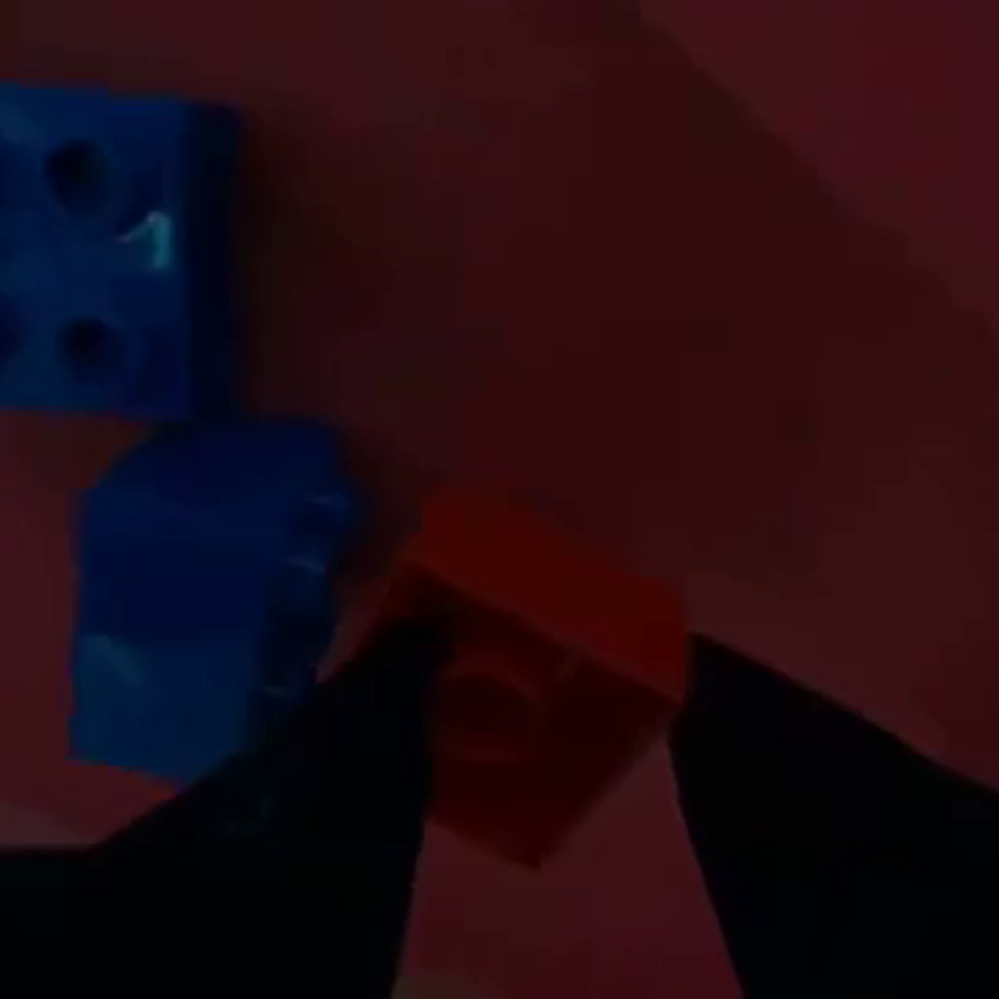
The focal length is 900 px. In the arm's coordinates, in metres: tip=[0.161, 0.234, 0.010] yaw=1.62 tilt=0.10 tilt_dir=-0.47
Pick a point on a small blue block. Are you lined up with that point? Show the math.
Small blue block: pixel (201, 625)
Where the gripper would land: (558, 656)
Offset right in the picture ≈ -0.037 m
Offset up in the picture ≈ 0.012 m
Picture right, in the arm's axes = (cos(yaw), sin(yaw)) = (cos(1.62), sin(1.62)) = (-0.049, 0.999)
Picture up, in the arm's axes = (-sin(yaw), cos(yaw)) = (-0.999, -0.049)
Move = offset right × picture right + offset up × picture up = -0.037 × (-0.049, 0.999) + 0.012 × (-0.999, -0.049) = (-0.010, -0.038) m
Goal = tip + move = (0.161, 0.234) + (-0.010, -0.038) = (0.151, 0.196) m
Length of the move = √((-0.010)² + (-0.038)²) = 0.039 m
Lined up (within 0.02 m)? 0.039 ≥ 0.02, so no
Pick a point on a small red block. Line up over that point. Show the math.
Small red block: pixel (517, 692)
Where the gripper would land: (558, 656)
Offset right in the picture ≈ -0.005 m
Offset up in the picture ≈ 0.002 m
Picture right, in the arm's axes = (cos(yaw), sin(yaw)) = (cos(1.62), sin(1.62)) = (-0.049, 0.999)
Picture up, in the arm's axes = (-sin(yaw), cos(yaw)) = (-0.999, -0.049)
Move = offset right × picture right + offset up × picture up = -0.005 × (-0.049, 0.999) + 0.002 × (-0.999, -0.049) = (-0.002, -0.005) m
Goal = tip + move = (0.161, 0.234) + (-0.002, -0.005) = (0.159, 0.229) m
Length of the move = √((-0.002)² + (-0.005)²) = 0.005 m
Lined up before moving (within 0.02 m)? 0.005 < 0.02, so yes
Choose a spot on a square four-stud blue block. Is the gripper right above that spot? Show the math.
Square four-stud blue block: pixel (40, 248)
Where the gripper would land: (558, 656)
Offset right in the picture ≈ -0.052 m
Offset up in the picture ≈ 0.049 m
Picture right, in the arm's axes = (cos(yaw), sin(yaw)) = (cos(1.62), sin(1.62)) = (-0.049, 0.999)
Picture up, in the arm's axes = (-sin(yaw), cos(yaw)) = (-0.999, -0.049)
Move = offset right × picture right + offset up × picture up = -0.052 × (-0.049, 0.999) + 0.049 × (-0.999, -0.049) = (-0.046, -0.054) m
Goal = tip + move = (0.161, 0.234) + (-0.046, -0.054) = (0.115, 0.180) m
Length of the move = √((-0.046)² + (-0.054)²) = 0.071 m
Lined up (within 0.02 m)? 0.071 ≥ 0.02, so no
